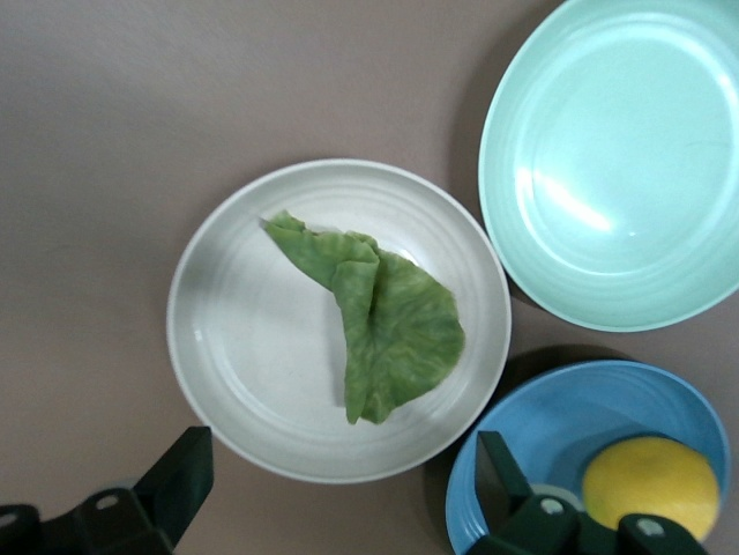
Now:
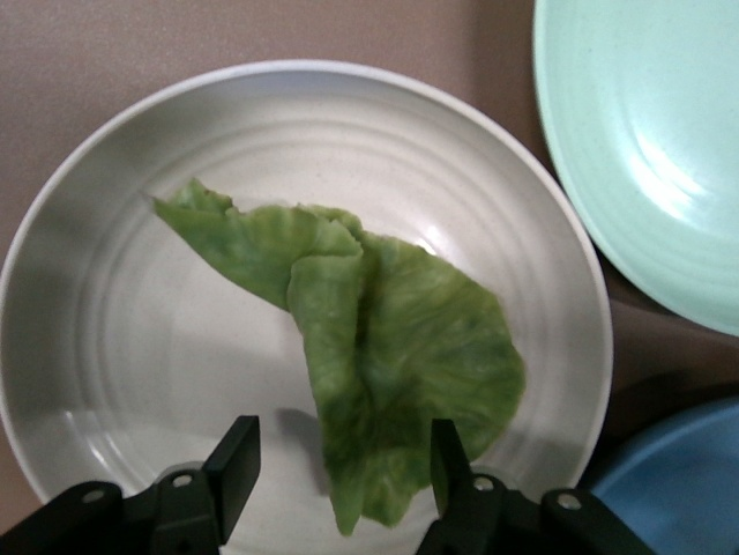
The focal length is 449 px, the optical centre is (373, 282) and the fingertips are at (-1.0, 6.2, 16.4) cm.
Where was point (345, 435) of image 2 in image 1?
[359, 362]
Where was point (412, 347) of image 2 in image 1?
[401, 317]
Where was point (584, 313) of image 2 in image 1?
[497, 306]
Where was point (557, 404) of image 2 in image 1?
[480, 358]
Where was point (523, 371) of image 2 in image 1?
[463, 338]
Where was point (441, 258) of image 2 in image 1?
[421, 268]
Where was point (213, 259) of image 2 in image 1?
[291, 257]
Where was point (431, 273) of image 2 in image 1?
[415, 276]
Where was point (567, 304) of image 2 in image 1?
[490, 300]
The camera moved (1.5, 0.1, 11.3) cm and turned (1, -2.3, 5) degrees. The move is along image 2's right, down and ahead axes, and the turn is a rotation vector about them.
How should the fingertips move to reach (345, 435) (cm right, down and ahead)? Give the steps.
Same point in image 1: (359, 362)
Lens distortion: small
Without the rotation = (359, 362) rotated by (-1, 2.3, -5) degrees = (384, 370)
Parallax in y = 370 - 435 = -65 px
Pixels from centre = 370 - 282 = 88 px
Depth = (focal length * move down - pixels from centre * move ahead) / parallax = (449 * 0.1 - 88 * 11.3) / (-65) = (44.9 - 994.4) / (-65) = -949.5 / (-65) = 14.6 cm
Right of the camera = (x - centre x) * depth / focal length = (345 - 373) * 14.6 / 449 = -0.9 cm
Down from the camera = (y - centre y) * depth / focal length = (435 - 282) * 14.6 / 449 = 5.0 cm
Offset = (right, down, depth) - fingertips = (-0.9, 5.0, 14.6) - (-1.0, 6.2, 16.4) = (0.1, -1.2, -1.8) cm
If I closed now, would that point be between the fingertips? maybe
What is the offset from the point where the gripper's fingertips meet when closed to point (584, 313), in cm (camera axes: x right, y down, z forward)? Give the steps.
Same point in image 1: (497, 306)
Lens distortion: small
Without the rotation = (497, 306) rotated by (-1, 2.3, -5) degrees = (519, 302)
Parallax in x = 519 - 584 = -65 px
Pixels from centre = 519 - 373 = 146 px
Depth = (focal length * move right - pixels from centre * move ahead) / parallax = (449 * 1.5 - 146 * 11.3) / (-65) = (673.5 - 1649.8) / (-65) = -976.3 / (-65) = 15.0 cm
Right of the camera = (x - centre x) * depth / focal length = (584 - 373) * 15.0 / 449 = 7.0 cm
Down from the camera = (y - centre y) * depth / focal length = (313 - 282) * 15.0 / 449 = 1.0 cm
Offset = (right, down, depth) - fingertips = (7.0, 1.0, 15.0) - (-1.0, 6.2, 16.4) = (8.0, -5.2, -1.4) cm
If I closed now, would that point be between the fingertips? no
